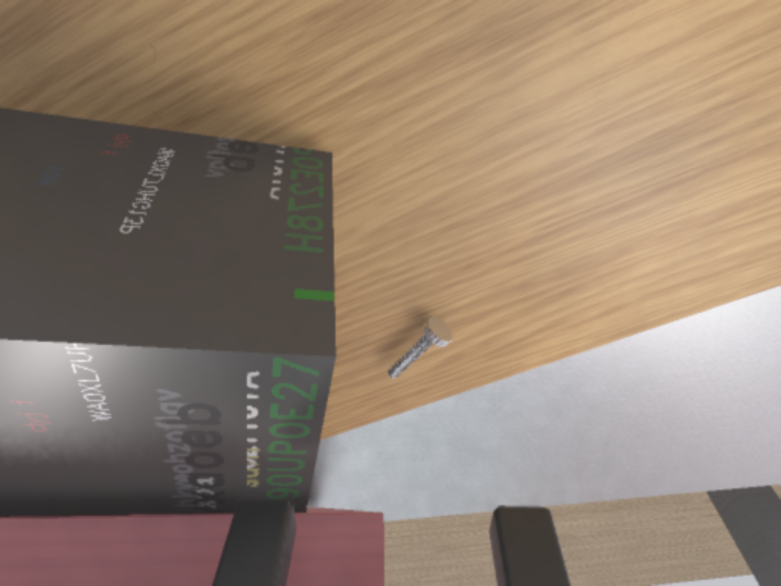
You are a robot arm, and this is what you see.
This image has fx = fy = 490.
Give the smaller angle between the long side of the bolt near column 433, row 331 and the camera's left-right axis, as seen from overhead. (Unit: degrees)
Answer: about 54 deg
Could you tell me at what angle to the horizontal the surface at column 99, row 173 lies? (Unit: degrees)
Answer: about 90 deg
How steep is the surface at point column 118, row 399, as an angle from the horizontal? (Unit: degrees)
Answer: about 0 deg
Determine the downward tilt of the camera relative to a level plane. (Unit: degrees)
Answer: about 46 deg
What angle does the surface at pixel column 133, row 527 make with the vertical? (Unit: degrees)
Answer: about 24 deg
